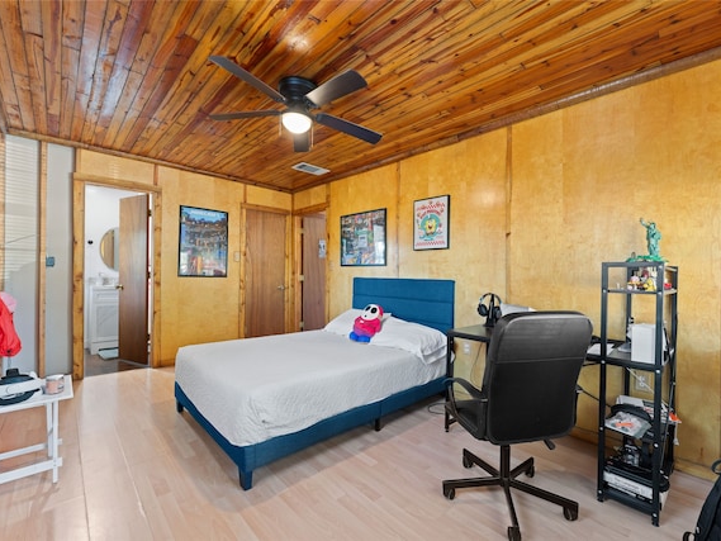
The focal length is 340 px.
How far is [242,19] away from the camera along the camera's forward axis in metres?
1.93

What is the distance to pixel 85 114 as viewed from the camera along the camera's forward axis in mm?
3232

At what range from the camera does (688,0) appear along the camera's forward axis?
1645 millimetres

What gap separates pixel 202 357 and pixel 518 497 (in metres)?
2.42

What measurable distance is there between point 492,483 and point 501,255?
1.91 meters

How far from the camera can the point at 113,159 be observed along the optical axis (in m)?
4.22

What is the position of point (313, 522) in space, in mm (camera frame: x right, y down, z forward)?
(-238, 1309, 1757)

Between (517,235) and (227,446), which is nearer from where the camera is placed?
(227,446)

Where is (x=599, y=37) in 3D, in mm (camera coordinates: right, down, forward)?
(1443, -1401, 1941)

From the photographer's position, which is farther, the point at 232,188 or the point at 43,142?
the point at 232,188

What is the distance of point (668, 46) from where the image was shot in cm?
199

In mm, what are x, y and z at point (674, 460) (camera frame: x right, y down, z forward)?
(2128, 1285, 2156)

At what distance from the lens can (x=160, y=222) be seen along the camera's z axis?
4.57 metres

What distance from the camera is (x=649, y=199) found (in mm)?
2268

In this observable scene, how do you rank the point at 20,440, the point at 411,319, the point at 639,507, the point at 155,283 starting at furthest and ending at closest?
the point at 155,283
the point at 411,319
the point at 20,440
the point at 639,507

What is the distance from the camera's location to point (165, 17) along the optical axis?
77.0 inches

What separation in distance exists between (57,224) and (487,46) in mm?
4673

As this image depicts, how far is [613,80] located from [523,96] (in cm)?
61

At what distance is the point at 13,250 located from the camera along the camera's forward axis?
3685 millimetres

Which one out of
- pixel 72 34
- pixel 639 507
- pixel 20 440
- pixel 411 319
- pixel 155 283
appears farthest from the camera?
pixel 155 283

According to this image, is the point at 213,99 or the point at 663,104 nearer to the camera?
the point at 663,104

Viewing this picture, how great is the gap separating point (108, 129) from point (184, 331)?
101 inches

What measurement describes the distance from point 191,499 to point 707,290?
11.2ft
